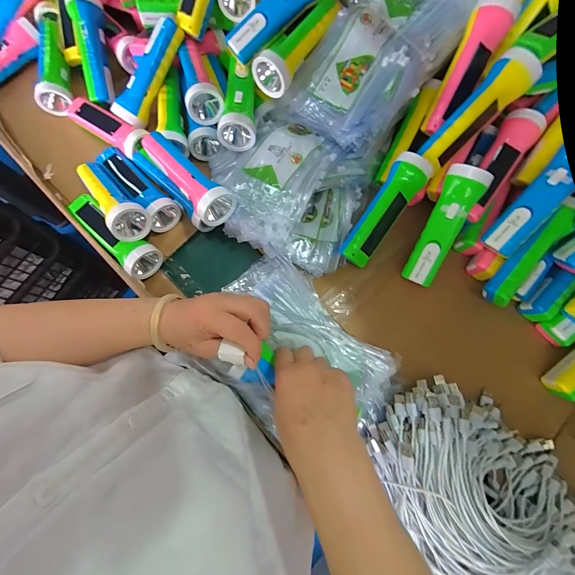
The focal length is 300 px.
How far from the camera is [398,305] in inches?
17.75

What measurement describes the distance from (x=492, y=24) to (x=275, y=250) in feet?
1.272

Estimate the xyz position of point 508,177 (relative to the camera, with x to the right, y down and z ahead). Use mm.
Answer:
(314, -156, 428)

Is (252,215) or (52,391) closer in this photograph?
(52,391)

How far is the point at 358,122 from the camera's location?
404mm

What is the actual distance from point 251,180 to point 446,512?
477 millimetres

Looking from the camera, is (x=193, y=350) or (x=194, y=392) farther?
(x=194, y=392)

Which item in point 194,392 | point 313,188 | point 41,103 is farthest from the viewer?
point 41,103

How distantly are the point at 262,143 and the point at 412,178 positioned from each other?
22.0 centimetres

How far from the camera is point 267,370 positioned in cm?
33.9

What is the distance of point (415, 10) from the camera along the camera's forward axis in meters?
0.413

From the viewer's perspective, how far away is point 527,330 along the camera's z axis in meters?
0.438

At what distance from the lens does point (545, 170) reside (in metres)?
0.379

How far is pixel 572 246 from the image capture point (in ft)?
1.310

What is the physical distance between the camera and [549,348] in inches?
16.88

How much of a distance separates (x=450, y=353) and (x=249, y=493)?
0.323 meters

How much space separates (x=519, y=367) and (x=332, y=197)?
14.07 inches

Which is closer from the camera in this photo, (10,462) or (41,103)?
(10,462)

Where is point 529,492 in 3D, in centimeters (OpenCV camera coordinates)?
(30.2, 25.6, 37.6)

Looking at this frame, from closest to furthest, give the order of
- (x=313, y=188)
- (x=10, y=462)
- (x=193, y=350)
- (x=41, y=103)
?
1. (x=10, y=462)
2. (x=193, y=350)
3. (x=313, y=188)
4. (x=41, y=103)

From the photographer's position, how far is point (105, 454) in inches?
8.24

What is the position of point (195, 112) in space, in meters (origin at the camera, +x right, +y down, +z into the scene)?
(-0.137, -0.260, 0.445)

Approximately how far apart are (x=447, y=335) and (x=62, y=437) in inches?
17.75
